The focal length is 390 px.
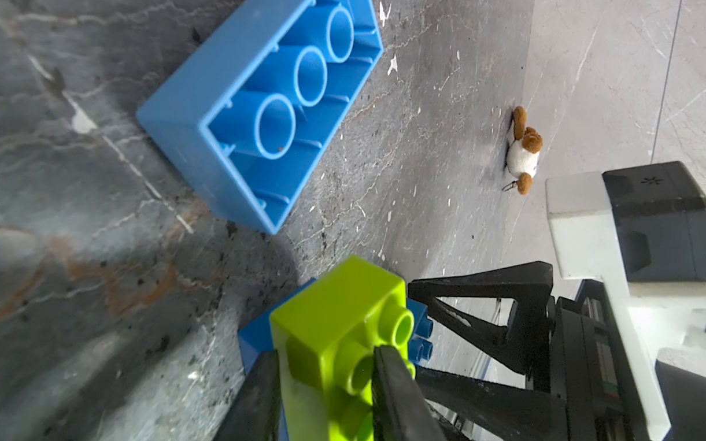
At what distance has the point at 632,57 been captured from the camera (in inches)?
22.48

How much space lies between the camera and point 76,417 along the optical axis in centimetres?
7.9

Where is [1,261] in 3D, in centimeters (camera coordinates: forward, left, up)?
(6.0, 5.7, -0.6)

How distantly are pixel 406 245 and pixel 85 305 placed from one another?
0.600 feet

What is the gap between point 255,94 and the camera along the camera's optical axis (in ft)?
0.242

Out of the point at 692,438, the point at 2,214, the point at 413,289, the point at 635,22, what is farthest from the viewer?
the point at 635,22

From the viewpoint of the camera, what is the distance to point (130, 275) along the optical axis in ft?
0.268

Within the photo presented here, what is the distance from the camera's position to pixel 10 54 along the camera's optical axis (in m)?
0.053

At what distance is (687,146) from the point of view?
1.885 feet

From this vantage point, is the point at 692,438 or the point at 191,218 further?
the point at 692,438

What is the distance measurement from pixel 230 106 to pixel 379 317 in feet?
0.198

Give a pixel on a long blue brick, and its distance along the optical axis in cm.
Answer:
[258, 88], 7.9 cm

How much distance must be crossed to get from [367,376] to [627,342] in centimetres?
11.9

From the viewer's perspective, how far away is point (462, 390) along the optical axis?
0.183 metres

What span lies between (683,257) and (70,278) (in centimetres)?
17.4

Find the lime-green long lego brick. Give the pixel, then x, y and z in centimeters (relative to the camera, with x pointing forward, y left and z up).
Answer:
(336, 333), at (9.3, 0.4, -2.3)

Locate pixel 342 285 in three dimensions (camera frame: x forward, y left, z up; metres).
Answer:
(0.107, 0.003, -0.015)

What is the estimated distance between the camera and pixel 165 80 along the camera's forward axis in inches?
3.02

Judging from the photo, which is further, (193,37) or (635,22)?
(635,22)
